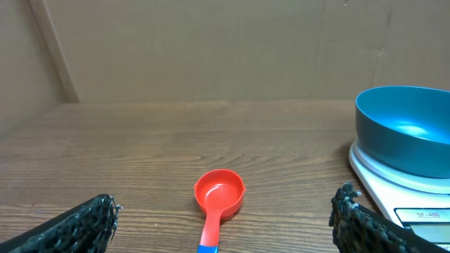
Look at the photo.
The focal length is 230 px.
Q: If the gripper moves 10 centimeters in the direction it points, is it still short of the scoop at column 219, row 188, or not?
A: Yes.
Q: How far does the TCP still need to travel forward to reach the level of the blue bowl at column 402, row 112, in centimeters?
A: Approximately 27 centimeters.
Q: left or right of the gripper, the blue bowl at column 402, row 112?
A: Right.
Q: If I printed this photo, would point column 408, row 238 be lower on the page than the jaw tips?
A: Yes.
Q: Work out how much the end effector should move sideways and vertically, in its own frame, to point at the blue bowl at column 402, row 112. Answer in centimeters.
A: 29 centimeters to the right, 7 centimeters down.
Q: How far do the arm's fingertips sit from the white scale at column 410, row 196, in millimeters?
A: Approximately 290 millimeters.
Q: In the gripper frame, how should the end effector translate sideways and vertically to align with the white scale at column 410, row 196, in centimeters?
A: 22 centimeters to the right, 12 centimeters down.
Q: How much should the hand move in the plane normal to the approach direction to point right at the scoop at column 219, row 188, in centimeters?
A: 1 centimeter to the left, 14 centimeters down.
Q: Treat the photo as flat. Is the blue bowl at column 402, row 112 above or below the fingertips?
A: In the photo, the blue bowl at column 402, row 112 is above the fingertips.
